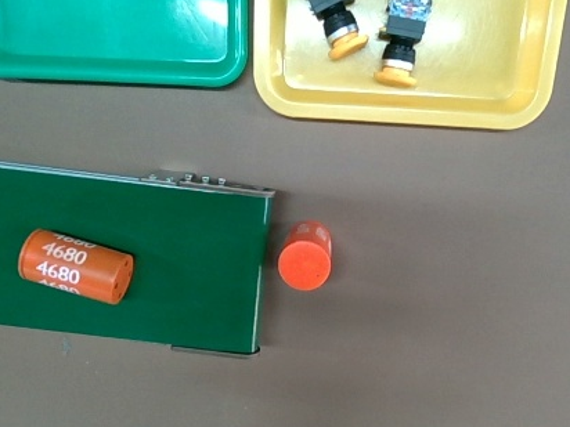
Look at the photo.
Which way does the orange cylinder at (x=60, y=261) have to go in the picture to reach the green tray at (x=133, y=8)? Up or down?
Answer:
up
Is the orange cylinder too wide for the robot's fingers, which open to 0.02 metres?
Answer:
yes
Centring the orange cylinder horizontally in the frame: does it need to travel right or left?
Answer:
right
